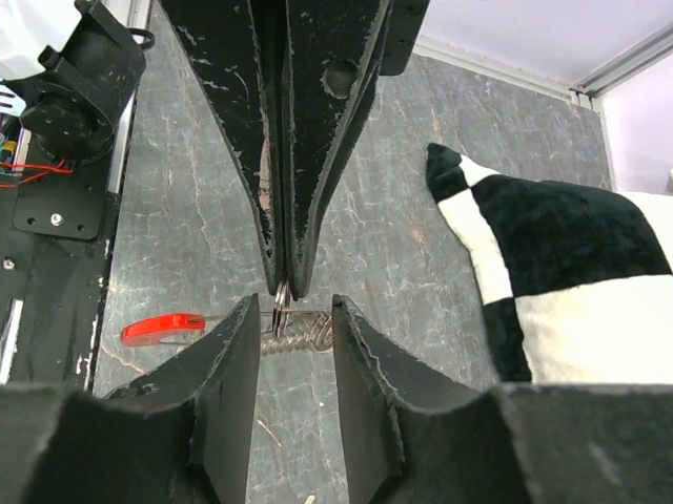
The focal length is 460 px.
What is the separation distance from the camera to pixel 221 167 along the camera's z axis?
468 mm

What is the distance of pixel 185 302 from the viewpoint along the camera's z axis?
0.42 metres

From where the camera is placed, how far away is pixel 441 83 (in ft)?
2.10

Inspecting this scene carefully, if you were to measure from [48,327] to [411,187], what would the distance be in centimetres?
41.8

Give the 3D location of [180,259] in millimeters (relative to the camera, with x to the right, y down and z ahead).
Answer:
(-150, 8, 427)

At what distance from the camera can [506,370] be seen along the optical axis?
0.53 meters

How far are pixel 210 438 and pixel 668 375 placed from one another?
18.88 inches

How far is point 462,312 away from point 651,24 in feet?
1.75

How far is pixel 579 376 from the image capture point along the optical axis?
1.515 ft

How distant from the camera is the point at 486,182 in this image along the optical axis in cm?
54.5

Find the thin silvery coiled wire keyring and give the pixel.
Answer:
(281, 308)

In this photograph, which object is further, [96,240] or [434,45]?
[434,45]

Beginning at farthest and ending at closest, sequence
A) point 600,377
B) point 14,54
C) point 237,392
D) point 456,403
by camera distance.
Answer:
1. point 600,377
2. point 14,54
3. point 237,392
4. point 456,403

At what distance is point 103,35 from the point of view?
0.30m

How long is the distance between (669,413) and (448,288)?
53.2cm

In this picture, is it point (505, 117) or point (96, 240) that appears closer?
point (96, 240)

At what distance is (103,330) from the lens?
383 mm

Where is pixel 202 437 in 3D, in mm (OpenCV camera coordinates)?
(-18, 25, 60)
